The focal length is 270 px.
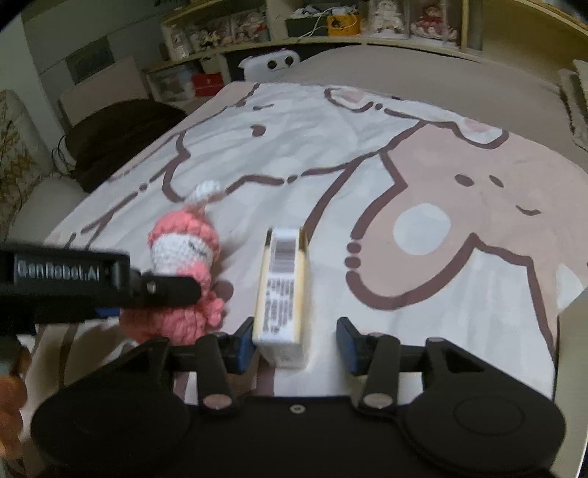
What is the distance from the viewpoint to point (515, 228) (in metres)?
0.204

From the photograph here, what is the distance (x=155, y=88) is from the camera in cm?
130.6

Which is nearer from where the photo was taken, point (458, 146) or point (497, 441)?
point (497, 441)

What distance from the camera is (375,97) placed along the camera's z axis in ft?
1.219

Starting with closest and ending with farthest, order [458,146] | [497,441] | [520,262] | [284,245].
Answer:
[497,441]
[284,245]
[520,262]
[458,146]

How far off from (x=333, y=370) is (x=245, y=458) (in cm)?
12.9

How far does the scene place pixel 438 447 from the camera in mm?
38

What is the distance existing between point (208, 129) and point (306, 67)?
0.370 metres

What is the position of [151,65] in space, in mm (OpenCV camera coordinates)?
(-921, -1173, 1198)

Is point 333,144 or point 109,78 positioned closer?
point 333,144

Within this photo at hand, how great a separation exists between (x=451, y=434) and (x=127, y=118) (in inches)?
43.82

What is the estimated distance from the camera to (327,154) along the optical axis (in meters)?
0.297

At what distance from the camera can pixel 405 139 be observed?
29.9 cm

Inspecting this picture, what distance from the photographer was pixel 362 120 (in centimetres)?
33.9

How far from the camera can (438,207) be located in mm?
228

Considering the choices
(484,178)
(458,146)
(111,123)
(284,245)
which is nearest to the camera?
(284,245)

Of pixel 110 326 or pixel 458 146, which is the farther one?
pixel 458 146

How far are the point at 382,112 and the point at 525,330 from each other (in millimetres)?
332

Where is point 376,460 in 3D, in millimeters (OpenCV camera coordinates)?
(14, 39, 39)

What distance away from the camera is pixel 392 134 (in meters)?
0.309

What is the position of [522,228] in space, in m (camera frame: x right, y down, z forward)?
(0.218, -0.026, 0.201)

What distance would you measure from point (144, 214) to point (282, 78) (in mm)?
454

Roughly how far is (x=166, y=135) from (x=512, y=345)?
1.717 ft
